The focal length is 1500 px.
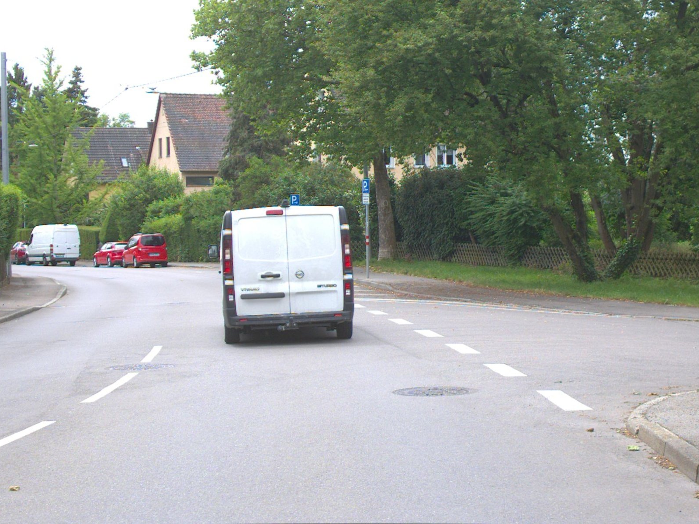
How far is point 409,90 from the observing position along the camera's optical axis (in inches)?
1491

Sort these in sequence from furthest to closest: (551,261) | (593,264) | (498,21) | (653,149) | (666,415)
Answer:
(551,261), (653,149), (593,264), (498,21), (666,415)

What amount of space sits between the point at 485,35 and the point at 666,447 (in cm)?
2402

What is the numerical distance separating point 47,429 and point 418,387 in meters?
4.29

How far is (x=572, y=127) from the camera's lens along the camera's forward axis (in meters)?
35.3

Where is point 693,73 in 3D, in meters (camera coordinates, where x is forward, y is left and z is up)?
(37.67, -8.65, 4.72)

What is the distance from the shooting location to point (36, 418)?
12.9 m

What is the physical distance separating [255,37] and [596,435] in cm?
4027

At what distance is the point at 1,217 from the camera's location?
41082 mm

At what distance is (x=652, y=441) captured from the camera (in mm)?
11109

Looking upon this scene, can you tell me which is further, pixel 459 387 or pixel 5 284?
pixel 5 284

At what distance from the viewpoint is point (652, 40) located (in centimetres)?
3852

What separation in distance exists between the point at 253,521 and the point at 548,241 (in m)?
41.0

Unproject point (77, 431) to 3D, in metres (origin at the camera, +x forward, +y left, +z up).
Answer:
(12.13, 2.20, -1.37)

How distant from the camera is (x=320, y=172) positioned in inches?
2578

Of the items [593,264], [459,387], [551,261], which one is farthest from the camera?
[551,261]

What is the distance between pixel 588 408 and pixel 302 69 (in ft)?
130

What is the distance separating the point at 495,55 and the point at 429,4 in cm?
279

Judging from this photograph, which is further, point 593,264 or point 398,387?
point 593,264

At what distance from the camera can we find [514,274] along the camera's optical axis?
41.8m

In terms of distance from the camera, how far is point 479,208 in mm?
52346

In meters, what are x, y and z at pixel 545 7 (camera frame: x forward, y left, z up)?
(34.90, -4.58, 5.91)

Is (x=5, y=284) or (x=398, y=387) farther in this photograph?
(x=5, y=284)
